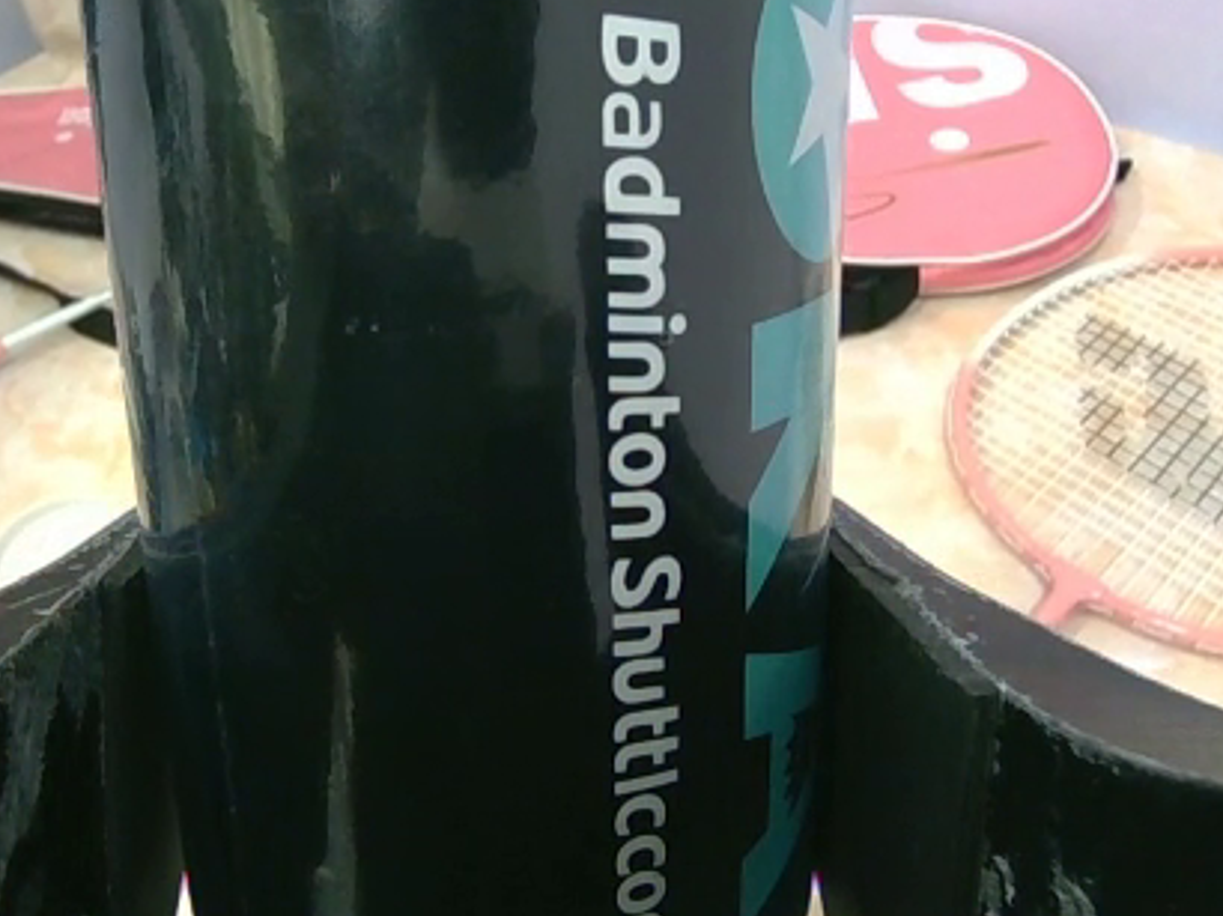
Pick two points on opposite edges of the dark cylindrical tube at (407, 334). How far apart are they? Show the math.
Real size ≈ 5.8 cm
Edges: (123, 334), (833, 334)
Size in pixels = 833 - 123 = 710 px
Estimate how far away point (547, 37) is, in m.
0.078
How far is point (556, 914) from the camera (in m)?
0.093
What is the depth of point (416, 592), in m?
0.085
